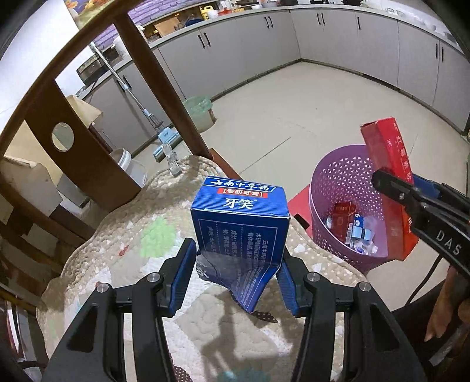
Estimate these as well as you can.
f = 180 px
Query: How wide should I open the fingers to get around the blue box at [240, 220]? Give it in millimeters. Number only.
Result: 45
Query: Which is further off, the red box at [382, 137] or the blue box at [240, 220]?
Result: red box
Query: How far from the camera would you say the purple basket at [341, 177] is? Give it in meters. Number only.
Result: 0.326
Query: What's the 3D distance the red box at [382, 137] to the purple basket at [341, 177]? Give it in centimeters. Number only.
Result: 24.4
